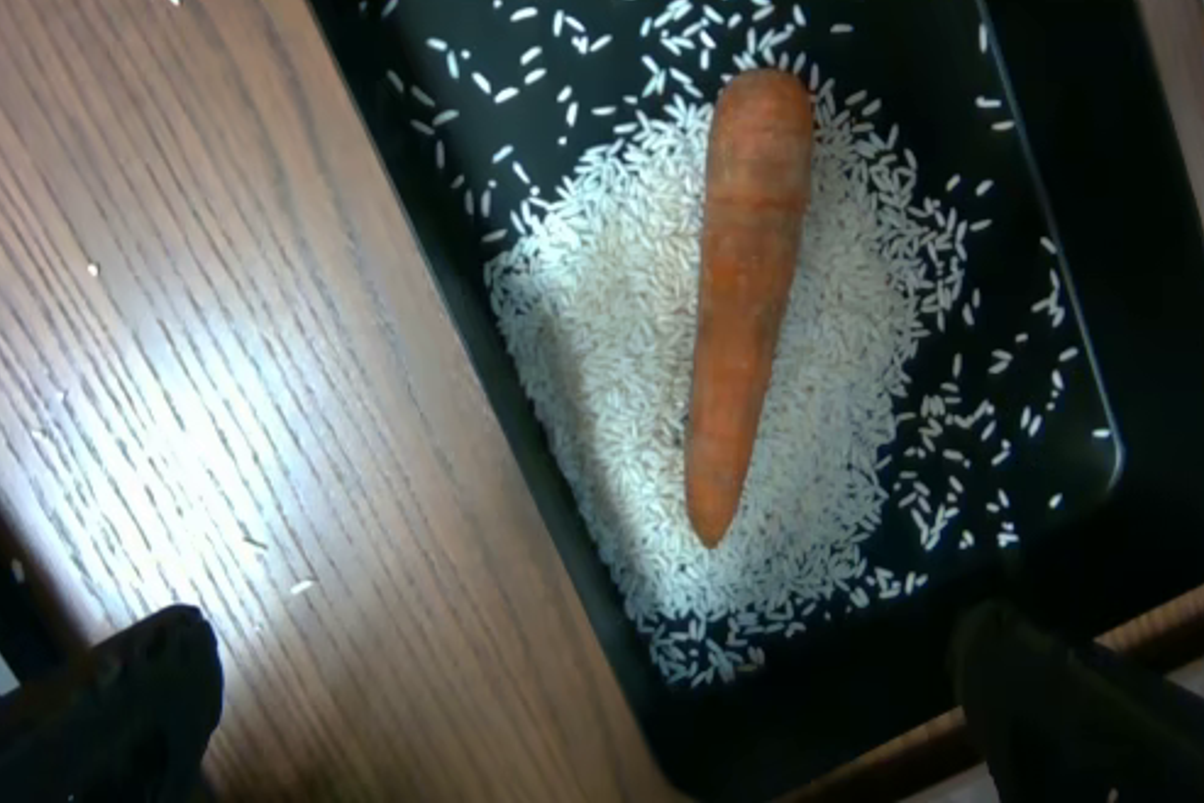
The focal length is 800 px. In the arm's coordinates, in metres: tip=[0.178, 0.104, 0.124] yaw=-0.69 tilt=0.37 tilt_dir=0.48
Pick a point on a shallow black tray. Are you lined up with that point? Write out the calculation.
Shallow black tray: at (748, 738)
Where the gripper would land: (509, 434)
Error right in the image ≈ 0.068 m
Error up in the image ≈ -0.089 m
Image right, in the arm's axes = (cos(yaw), sin(yaw)) = (cos(-0.69), sin(-0.69)) = (0.771, -0.637)
Image up, in the arm's axes = (-sin(yaw), cos(yaw)) = (0.637, 0.771)
Move = error right * image right + error up * image up = 0.068 * (0.771, -0.637) + (-0.089) * (0.637, 0.771) = (-0.004, -0.112) m
Target = tip + move = (0.178, 0.104) + (-0.004, -0.112) = (0.174, -0.008) m
Length of the move = sqrt((-0.004)^2 + (-0.112)^2) = 0.112 m
Lined up (within 0.02 m)? 0.112 >= 0.02, so no
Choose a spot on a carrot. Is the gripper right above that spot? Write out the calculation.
Carrot: at (763, 128)
Where the gripper would land: (509, 434)
Error right in the image ≈ 0.062 m
Error up in the image ≈ 0.081 m
Image right, in the arm's axes = (cos(yaw), sin(yaw)) = (cos(-0.69), sin(-0.69)) = (0.771, -0.637)
Image up, in the arm's axes = (-sin(yaw), cos(yaw)) = (0.637, 0.771)
Move = error right * image right + error up * image up = 0.062 * (0.771, -0.637) + 0.081 * (0.637, 0.771) = (0.099, 0.023) m
Target = tip + move = (0.178, 0.104) + (0.099, 0.023) = (0.277, 0.127) m
Length of the move = sqrt(0.099^2 + 0.023^2) = 0.102 m
Lined up (within 0.02 m)? 0.102 >= 0.02, so no
